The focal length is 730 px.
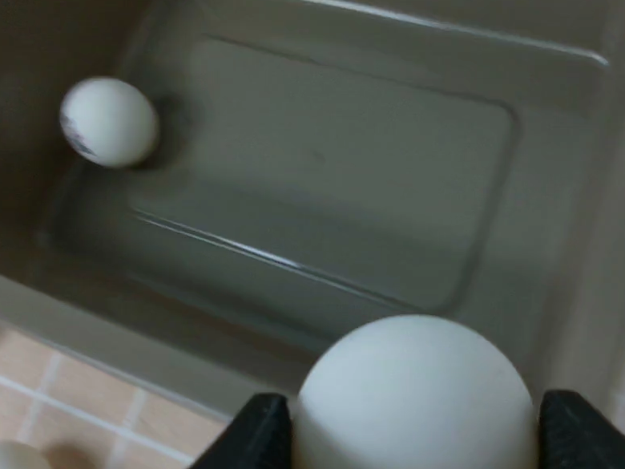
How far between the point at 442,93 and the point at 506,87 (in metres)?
0.028

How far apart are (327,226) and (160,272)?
0.078 m

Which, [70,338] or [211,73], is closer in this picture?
[70,338]

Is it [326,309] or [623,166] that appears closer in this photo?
[623,166]

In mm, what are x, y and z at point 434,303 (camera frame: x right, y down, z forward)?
(49, 28, 288)

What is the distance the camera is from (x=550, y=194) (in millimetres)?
288

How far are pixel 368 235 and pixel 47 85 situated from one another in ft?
0.584

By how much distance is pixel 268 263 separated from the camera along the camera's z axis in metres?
0.318

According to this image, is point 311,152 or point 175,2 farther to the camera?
point 175,2

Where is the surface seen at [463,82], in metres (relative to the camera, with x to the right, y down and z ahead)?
(0.067, -0.068, 0.321)

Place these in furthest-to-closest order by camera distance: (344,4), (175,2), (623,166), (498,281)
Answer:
(175,2) → (344,4) → (498,281) → (623,166)

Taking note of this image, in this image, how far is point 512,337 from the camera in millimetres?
274

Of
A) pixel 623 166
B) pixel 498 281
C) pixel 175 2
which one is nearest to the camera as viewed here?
pixel 623 166

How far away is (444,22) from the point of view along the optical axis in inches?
13.21

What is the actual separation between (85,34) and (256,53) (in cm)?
8.8

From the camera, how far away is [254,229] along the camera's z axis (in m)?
0.327

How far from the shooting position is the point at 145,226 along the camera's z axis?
1.132 ft

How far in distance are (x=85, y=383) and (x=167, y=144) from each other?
0.116 metres

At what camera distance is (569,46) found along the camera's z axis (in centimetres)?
31.1

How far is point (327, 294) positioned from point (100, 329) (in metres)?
0.104

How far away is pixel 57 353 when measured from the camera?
0.338 m

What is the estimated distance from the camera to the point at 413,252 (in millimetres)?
299

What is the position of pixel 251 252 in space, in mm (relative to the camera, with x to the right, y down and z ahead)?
(-27, 8, 323)
